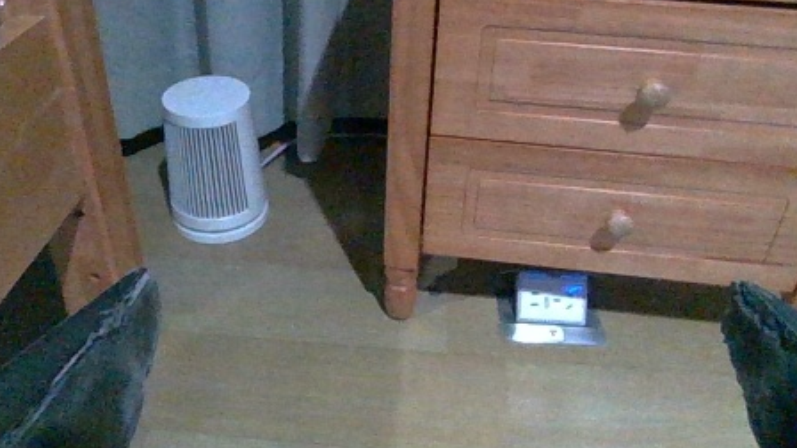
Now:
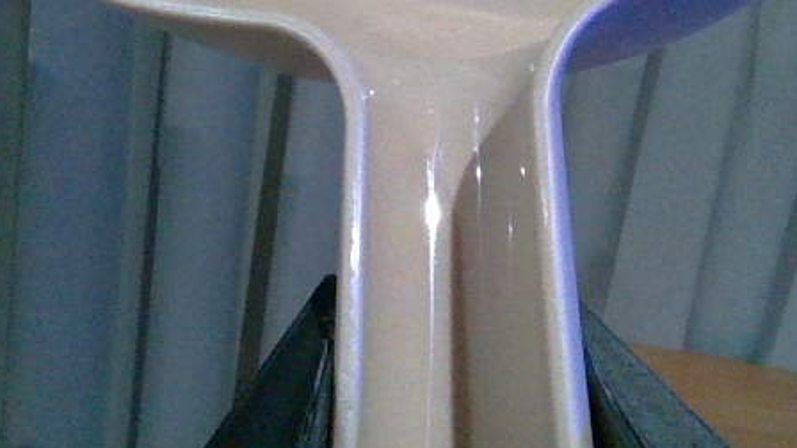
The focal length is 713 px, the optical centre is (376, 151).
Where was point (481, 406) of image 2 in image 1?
moved
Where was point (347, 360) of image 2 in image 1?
moved
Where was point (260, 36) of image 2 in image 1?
moved
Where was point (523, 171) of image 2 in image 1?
moved
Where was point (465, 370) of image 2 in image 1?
moved
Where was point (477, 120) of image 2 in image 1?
out of view
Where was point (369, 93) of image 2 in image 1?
out of view
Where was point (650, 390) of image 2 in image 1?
on the gripper
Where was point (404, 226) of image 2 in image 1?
out of view
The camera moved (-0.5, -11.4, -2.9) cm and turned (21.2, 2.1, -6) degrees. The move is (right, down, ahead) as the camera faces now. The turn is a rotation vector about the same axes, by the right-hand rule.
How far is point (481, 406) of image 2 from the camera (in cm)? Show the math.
Same point in image 1: it moved, so can't triangulate
Estimated depth ≈ 8.6 cm
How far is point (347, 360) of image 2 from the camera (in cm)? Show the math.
Same point in image 1: it moved, so can't triangulate
Estimated depth ≈ 7.6 cm
